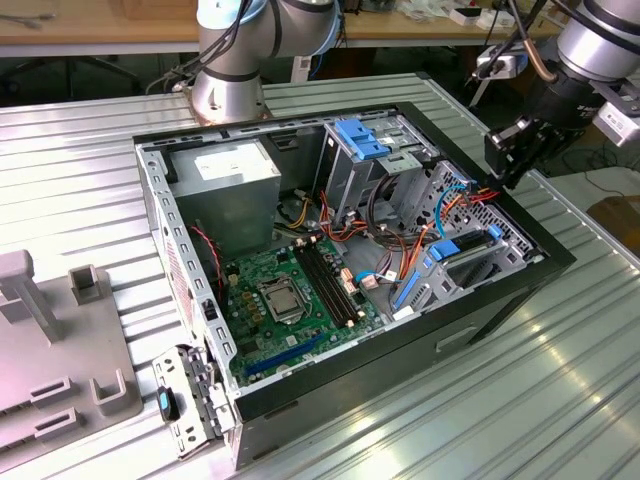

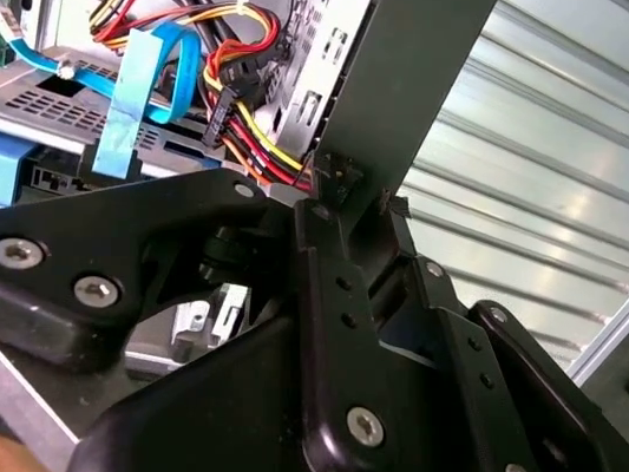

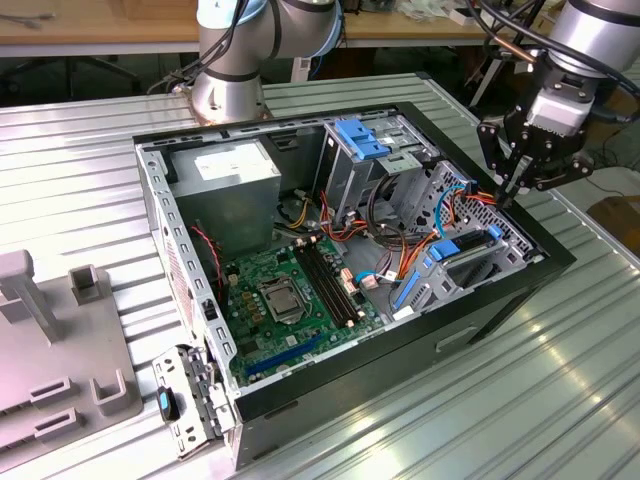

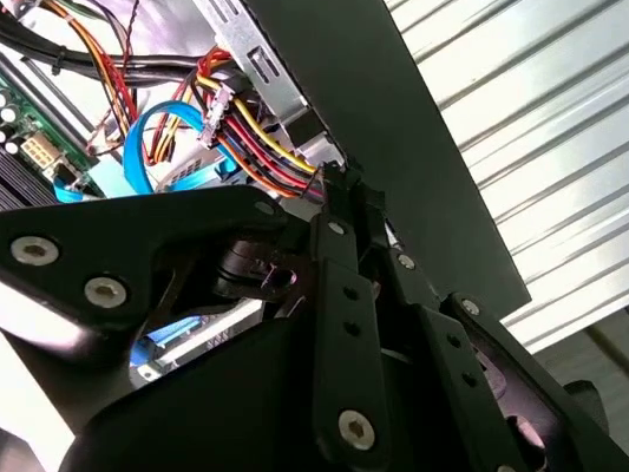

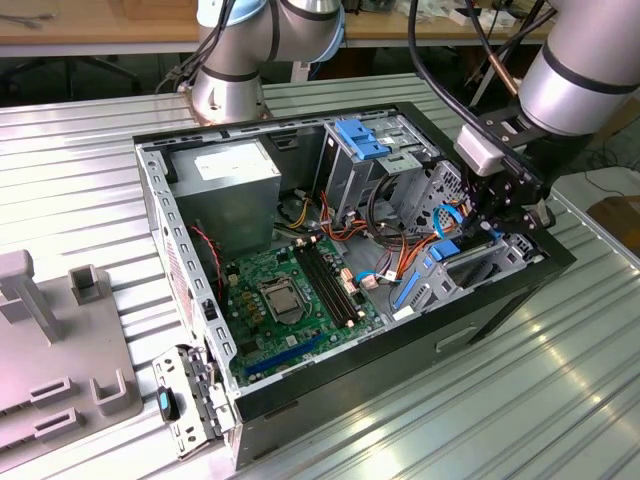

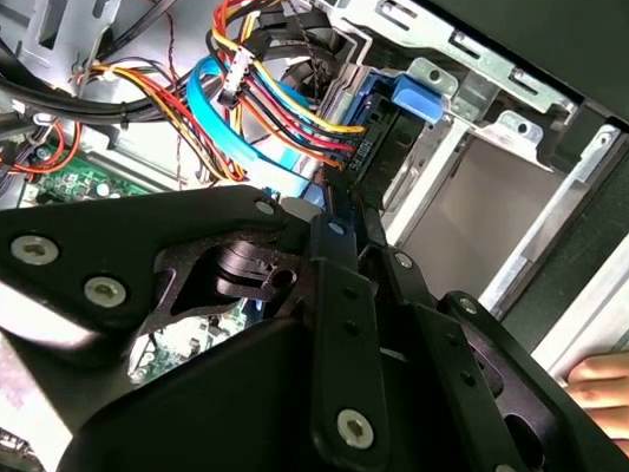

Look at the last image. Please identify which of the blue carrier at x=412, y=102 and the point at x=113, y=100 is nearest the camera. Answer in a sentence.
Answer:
Of the point at x=113, y=100 and the blue carrier at x=412, y=102, the one nearer the lens is the blue carrier at x=412, y=102.
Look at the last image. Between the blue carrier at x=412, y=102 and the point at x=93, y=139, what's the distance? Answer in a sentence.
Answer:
As the crow flies, the blue carrier at x=412, y=102 to the point at x=93, y=139 is 0.233 meters.
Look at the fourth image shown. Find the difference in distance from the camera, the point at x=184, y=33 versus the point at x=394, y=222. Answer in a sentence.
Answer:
The front-to-back separation from the point at x=394, y=222 back to the point at x=184, y=33 is 0.110 meters.
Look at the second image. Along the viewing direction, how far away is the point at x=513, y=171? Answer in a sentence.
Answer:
The distance between the lens and the point at x=513, y=171 is 0.383 meters.
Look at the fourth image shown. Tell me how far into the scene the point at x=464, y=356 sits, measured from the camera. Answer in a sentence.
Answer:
From where the picture was taken, the point at x=464, y=356 is about 0.090 meters away.
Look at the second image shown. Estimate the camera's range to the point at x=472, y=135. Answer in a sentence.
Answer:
The camera is separated from the point at x=472, y=135 by 0.362 meters.
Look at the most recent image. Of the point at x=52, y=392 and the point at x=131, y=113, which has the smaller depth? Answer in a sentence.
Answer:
The nearer to the camera, of the point at x=52, y=392 and the point at x=131, y=113, is the point at x=52, y=392.
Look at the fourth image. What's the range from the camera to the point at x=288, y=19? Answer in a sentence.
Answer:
By my estimate, the point at x=288, y=19 is 0.143 meters from the camera.
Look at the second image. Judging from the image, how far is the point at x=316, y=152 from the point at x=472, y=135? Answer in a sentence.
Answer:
In the real scene, the point at x=316, y=152 and the point at x=472, y=135 are separated by 0.238 meters, point to point.
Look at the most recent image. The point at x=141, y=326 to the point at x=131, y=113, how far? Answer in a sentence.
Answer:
Between the point at x=141, y=326 and the point at x=131, y=113, the distance is 0.214 meters.
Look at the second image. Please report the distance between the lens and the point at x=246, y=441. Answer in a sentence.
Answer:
The estimated depth of the point at x=246, y=441 from the camera is 0.061 meters.
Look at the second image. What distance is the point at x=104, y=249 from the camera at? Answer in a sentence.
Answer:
The point at x=104, y=249 appears at a camera distance of 0.077 meters.
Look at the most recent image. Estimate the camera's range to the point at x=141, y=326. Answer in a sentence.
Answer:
From where the picture was taken, the point at x=141, y=326 is about 0.069 meters away.
